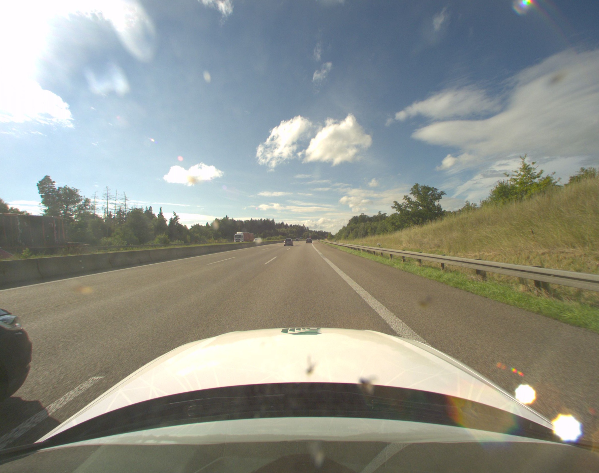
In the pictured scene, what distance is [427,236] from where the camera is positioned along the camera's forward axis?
1816 cm

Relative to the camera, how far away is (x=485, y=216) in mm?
14905

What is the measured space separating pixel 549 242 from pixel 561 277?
16.1ft

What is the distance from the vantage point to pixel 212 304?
5440 mm

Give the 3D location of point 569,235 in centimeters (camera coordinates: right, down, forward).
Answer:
(878, -3, 790)

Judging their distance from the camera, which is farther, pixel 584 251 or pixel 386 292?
pixel 584 251

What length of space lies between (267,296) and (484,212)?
52.0ft

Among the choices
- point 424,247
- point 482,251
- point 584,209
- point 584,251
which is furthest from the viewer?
point 424,247

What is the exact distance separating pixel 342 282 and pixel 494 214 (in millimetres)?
11971

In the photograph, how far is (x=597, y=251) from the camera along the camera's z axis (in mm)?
7052

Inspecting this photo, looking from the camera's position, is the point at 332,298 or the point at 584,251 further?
the point at 584,251

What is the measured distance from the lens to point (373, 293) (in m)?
6.43

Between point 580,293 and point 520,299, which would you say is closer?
point 520,299

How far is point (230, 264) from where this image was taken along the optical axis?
14.2 meters

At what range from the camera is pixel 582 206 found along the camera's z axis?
28.3ft

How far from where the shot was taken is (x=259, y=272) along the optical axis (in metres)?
10.7

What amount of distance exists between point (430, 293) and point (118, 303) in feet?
25.5

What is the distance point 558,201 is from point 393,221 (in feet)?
181

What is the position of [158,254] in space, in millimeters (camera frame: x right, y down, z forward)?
(-10537, 1321, 17791)

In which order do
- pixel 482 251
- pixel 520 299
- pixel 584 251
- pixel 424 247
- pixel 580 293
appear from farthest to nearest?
pixel 424 247 > pixel 482 251 > pixel 584 251 > pixel 580 293 > pixel 520 299

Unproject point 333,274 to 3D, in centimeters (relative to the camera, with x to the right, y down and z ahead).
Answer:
(135, 154, 976)

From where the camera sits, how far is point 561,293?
5.58 meters

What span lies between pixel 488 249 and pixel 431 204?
56.4 m
